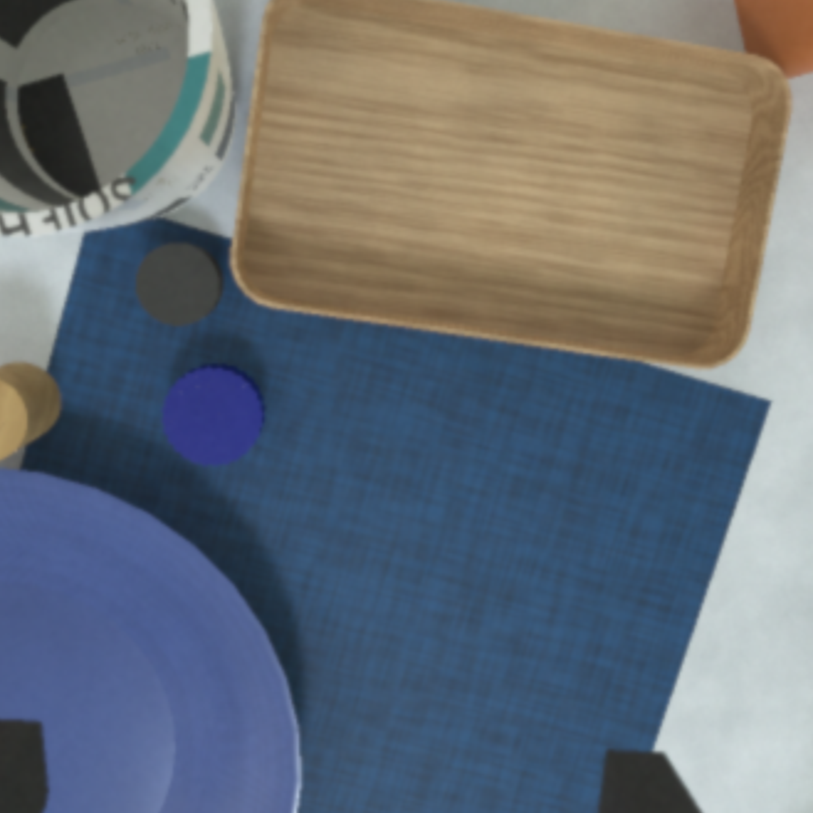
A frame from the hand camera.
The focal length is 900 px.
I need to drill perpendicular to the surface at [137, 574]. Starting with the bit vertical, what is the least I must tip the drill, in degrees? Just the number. 25
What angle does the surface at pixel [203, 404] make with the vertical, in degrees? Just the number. 90
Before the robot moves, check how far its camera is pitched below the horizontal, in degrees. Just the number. 79
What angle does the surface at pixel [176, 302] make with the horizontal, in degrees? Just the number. 0
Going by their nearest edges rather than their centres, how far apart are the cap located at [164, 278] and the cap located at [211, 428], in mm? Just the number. 15
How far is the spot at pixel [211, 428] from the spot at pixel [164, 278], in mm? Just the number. 53
